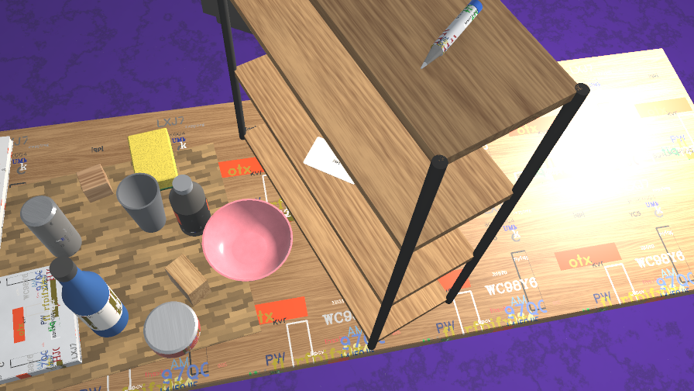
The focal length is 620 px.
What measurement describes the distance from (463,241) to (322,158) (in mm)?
245

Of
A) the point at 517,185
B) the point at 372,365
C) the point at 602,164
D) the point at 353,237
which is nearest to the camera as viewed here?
the point at 517,185

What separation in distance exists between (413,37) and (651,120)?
905 mm

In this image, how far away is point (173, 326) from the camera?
0.981 metres

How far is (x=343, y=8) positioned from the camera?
0.584 m

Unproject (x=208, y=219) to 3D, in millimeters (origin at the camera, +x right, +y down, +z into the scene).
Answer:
(-240, 42, 1081)

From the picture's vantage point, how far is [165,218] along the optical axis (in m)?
1.096

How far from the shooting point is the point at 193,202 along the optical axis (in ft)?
3.292

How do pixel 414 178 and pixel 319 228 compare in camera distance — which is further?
pixel 319 228

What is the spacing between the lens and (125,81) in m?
2.289

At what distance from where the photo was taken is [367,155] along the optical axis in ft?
2.404

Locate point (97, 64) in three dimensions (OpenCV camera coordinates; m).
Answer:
(-0.928, -0.489, 2.318)

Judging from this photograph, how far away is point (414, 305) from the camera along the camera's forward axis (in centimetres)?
104.7

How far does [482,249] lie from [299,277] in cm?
35.1

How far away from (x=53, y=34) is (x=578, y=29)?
207.9 cm

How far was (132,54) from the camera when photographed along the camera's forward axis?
7.706 ft

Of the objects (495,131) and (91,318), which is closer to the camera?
(495,131)
